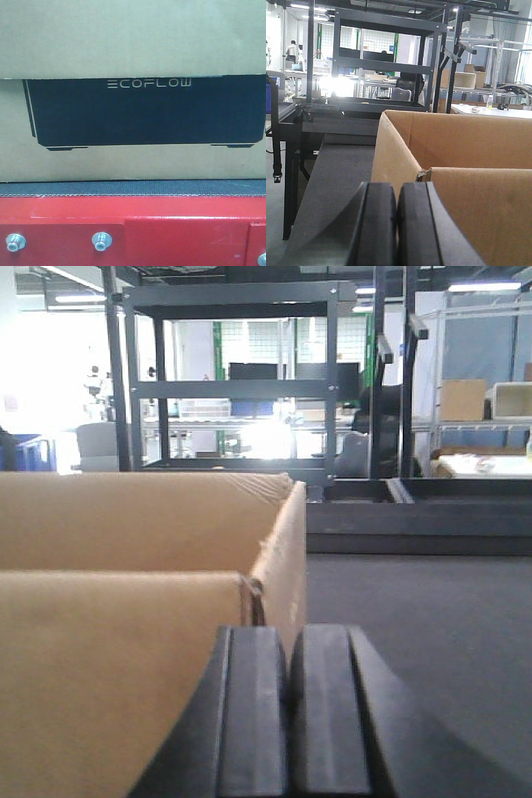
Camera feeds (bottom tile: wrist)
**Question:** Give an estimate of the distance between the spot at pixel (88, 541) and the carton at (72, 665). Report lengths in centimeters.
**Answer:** 30.7 cm

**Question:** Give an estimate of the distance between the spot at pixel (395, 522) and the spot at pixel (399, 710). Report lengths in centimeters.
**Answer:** 94.7 cm

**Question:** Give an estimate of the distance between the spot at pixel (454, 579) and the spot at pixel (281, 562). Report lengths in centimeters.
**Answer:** 67.8 cm

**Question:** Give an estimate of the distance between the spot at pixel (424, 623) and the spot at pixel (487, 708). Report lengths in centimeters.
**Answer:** 19.3 cm

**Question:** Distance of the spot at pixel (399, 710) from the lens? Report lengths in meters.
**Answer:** 0.083 m

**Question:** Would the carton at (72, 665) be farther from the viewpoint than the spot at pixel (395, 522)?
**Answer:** no

